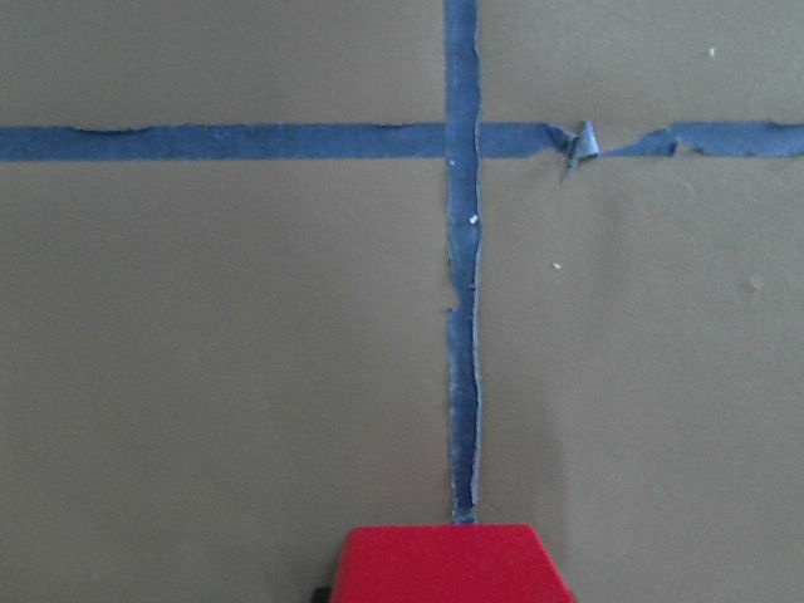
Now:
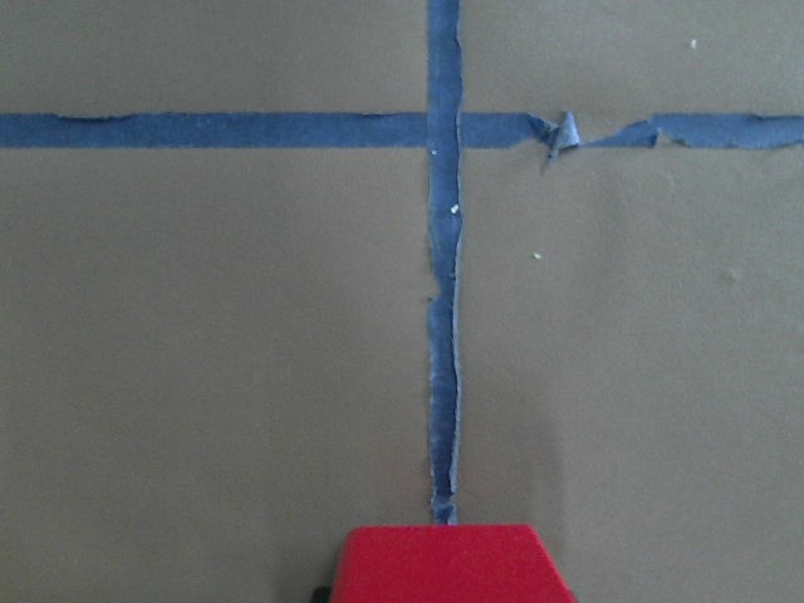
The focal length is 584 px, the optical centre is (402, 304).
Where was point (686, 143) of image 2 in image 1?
[705, 152]
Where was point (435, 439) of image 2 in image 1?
[455, 450]
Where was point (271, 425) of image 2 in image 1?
[291, 437]
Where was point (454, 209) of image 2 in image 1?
[473, 219]
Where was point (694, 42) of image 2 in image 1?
[712, 50]
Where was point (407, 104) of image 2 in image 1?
[425, 115]
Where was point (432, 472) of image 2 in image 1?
[453, 484]
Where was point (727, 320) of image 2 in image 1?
[748, 330]
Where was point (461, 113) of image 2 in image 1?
[479, 123]
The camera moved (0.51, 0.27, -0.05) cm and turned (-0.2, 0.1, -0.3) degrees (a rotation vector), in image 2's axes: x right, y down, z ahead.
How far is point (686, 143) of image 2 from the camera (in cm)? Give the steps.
Same point in image 1: (705, 152)
Lens distortion: small
With the camera's turn undone = (705, 152) rotated by (0.2, -0.1, 0.3) degrees = (705, 152)
Parallax in x = 705 - 686 = 19 px
Pixels from centre = 705 - 402 = 303 px
Depth = (focal length * move right - pixels from centre * move ahead) / parallax = (584 * 0.51 - 303 * (-0.05)) / 19 = (297.84 - (-15.15)) / 19 = 312.99 / 19 = 16.5 cm
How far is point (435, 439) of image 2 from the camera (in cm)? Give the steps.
Same point in image 1: (455, 450)
Lens distortion: small
With the camera's turn undone = (455, 450) rotated by (0.2, -0.1, 0.3) degrees = (453, 448)
Parallax in x = 453 - 435 = 18 px
Pixels from centre = 453 - 402 = 51 px
Depth = (focal length * move right - pixels from centre * move ahead) / parallax = (584 * 0.51 - 51 * (-0.05)) / 18 = (297.84 - (-2.55)) / 18 = 300.39 / 18 = 16.7 cm
